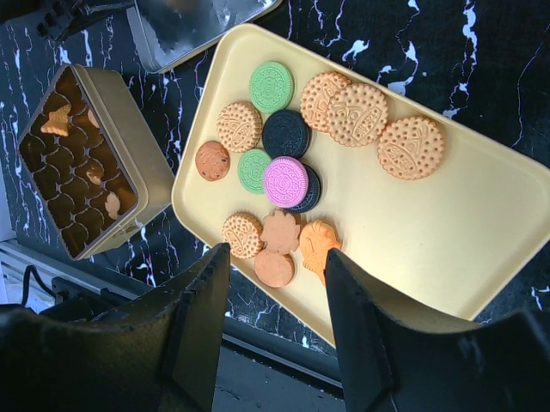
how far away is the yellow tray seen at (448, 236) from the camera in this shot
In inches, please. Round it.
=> 10 inches
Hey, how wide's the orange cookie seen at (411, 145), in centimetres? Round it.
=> 5 centimetres
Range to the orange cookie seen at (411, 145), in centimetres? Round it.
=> 25 centimetres
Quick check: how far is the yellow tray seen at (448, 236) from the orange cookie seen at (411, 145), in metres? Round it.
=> 0.08 metres
